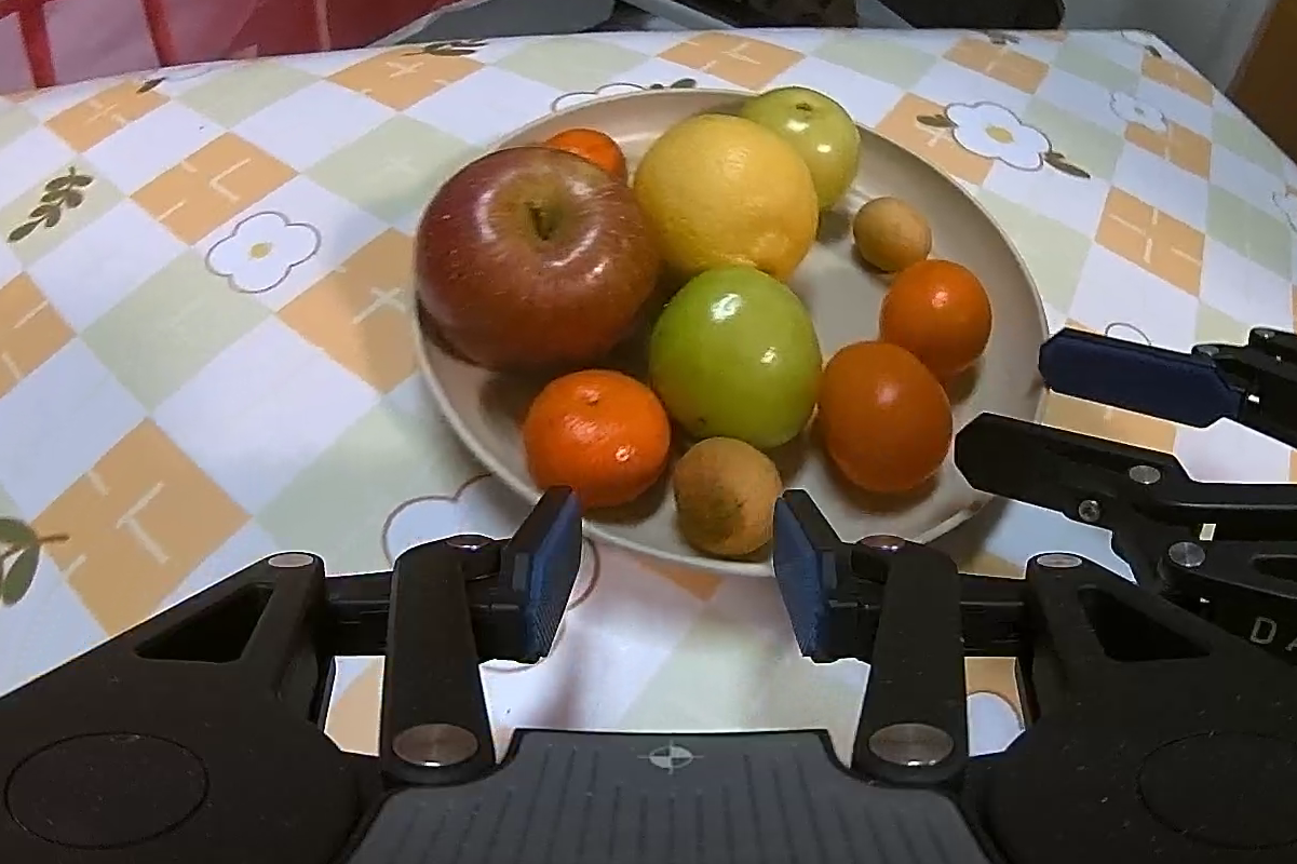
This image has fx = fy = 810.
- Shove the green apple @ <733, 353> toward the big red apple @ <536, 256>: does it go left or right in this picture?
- left
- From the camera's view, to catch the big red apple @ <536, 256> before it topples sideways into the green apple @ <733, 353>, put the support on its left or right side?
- right
